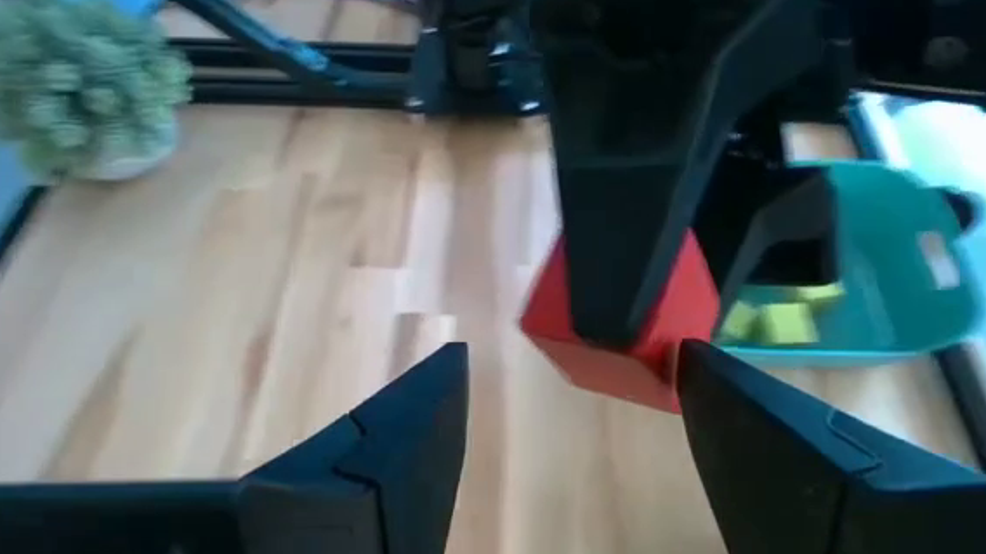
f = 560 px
axial distance tip to the yellow-green block seen at (787, 316) (inches)	10.5
the yellow-green block seen at (787, 316) horizontal offset from tool tip (inches; positive means right)	6.9
